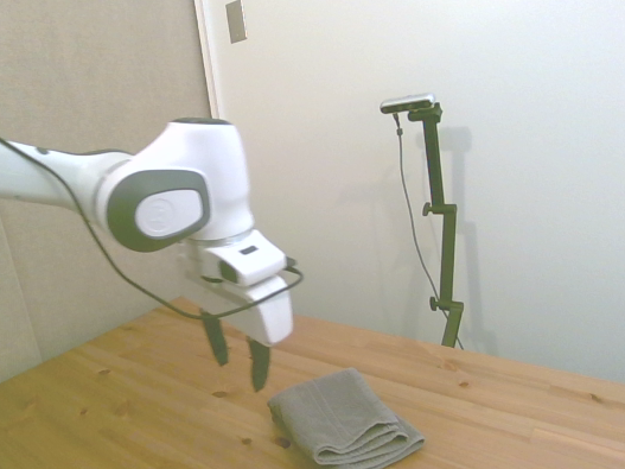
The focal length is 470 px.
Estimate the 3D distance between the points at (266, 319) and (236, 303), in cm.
5.8
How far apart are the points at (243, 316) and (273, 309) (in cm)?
5.4
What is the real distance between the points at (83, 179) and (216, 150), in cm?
16.3
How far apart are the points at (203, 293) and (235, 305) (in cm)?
7.2
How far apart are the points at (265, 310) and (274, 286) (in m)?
0.029
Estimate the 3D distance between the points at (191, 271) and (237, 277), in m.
0.139
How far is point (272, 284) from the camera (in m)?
0.532
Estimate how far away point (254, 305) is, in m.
0.541
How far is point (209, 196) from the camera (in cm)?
50.3
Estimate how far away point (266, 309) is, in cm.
52.2
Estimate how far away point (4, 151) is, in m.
0.483
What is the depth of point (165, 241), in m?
0.484
